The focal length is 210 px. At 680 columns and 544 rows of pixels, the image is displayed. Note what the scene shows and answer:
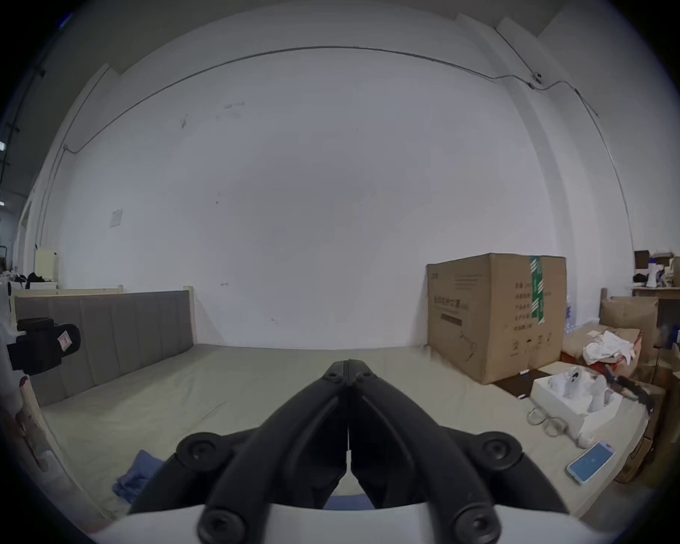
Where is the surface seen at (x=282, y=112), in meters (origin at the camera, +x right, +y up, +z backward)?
(-0.438, 1.189, -1.265)

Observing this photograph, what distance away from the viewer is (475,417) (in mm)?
424

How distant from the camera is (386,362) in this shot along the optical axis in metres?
0.935

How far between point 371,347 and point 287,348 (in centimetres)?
50.6

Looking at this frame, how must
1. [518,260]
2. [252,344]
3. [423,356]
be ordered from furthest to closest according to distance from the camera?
[252,344], [423,356], [518,260]

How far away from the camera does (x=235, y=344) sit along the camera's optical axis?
3.935ft

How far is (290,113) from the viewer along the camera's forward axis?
1264 millimetres

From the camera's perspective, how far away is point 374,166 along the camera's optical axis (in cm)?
124.4

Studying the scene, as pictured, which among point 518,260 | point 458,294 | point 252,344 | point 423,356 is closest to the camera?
point 518,260

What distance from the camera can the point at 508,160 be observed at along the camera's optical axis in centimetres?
124.9

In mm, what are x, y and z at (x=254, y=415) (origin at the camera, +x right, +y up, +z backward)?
(-256, -420, -499)

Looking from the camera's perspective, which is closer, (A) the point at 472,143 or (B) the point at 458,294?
(B) the point at 458,294

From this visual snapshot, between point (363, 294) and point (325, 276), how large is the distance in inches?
9.41

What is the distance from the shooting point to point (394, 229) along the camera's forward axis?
4.032 ft

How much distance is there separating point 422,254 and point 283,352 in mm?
1002

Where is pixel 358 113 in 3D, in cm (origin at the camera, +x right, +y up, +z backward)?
(12.4, 115.6, -126.4)

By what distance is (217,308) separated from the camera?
1.207 metres

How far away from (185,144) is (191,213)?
68.6cm

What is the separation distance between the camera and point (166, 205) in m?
1.235

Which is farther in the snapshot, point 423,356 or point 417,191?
point 417,191

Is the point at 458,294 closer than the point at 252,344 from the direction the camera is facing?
Yes

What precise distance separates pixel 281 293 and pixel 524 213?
1911 mm

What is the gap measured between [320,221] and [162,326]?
3.572ft
